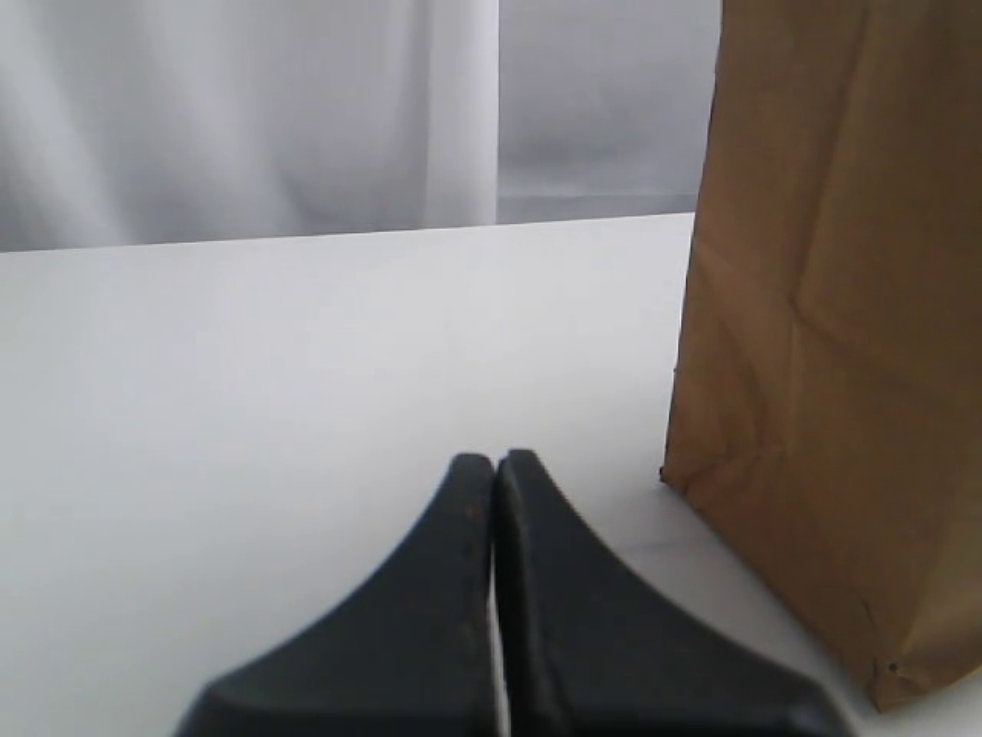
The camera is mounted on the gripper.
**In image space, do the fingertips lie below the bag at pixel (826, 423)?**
Yes.

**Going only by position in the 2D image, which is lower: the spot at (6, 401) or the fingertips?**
The fingertips are lower in the 2D image.

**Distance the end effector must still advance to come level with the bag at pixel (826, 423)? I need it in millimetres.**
139 mm from the fingertips.

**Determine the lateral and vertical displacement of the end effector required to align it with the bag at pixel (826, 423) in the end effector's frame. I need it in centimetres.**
You'd move 11.7 cm right and 5.1 cm down.

